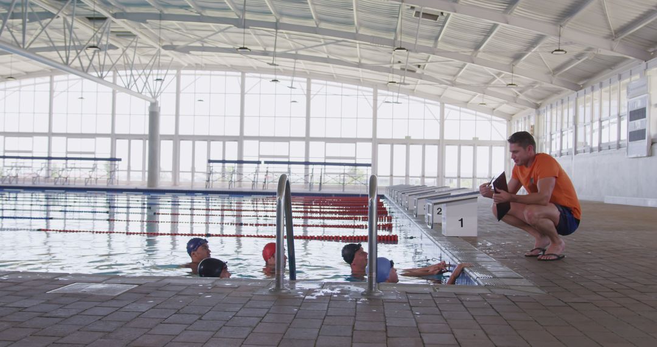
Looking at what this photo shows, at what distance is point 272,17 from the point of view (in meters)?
16.7

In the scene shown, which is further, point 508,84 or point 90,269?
point 508,84

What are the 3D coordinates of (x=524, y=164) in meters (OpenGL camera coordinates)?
(1.53, 0.07, -4.21)

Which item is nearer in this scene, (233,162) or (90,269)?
(90,269)

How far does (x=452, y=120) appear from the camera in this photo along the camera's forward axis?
26109 millimetres

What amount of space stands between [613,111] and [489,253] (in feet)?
45.1

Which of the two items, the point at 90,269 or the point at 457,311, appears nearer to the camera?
the point at 457,311

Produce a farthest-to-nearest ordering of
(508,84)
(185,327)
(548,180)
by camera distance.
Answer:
(508,84) → (548,180) → (185,327)

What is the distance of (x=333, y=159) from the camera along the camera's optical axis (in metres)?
26.2

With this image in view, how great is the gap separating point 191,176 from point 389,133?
9.93m

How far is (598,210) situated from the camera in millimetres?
11789

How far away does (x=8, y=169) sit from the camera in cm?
2461

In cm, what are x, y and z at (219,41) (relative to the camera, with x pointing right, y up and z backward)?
(-403, 491, -2002)

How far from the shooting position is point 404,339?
2170 mm

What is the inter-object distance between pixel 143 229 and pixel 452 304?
6.80 metres

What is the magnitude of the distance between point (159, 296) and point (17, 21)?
1857 centimetres

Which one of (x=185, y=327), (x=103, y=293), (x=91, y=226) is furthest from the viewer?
(x=91, y=226)

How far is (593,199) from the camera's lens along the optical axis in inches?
690

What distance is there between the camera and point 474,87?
2158cm

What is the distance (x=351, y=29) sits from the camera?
16.8 metres

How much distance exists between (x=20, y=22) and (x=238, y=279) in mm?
18501

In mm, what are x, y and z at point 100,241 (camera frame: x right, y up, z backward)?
(-2999, -899, -7078)

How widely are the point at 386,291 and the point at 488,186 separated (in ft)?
4.97
